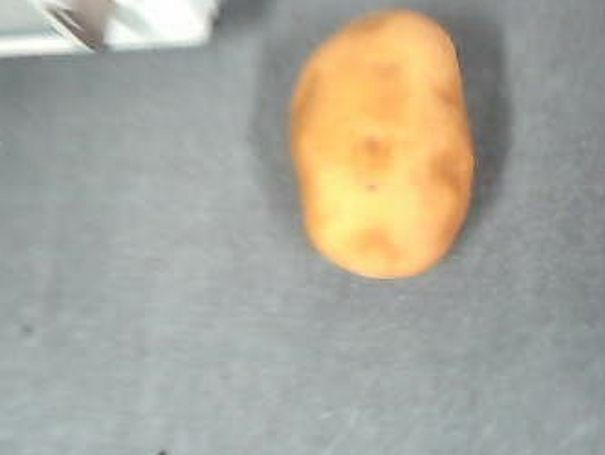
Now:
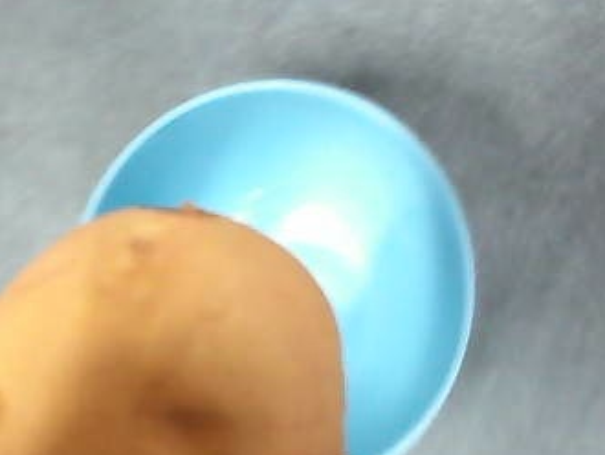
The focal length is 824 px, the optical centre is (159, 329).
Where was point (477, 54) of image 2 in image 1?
out of view
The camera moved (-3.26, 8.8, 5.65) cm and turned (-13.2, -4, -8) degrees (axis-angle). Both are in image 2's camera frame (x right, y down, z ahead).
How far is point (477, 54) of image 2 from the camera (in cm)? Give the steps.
Match in image 1: out of view, so can't triangulate
Depth by eye ≈ 26.7 cm
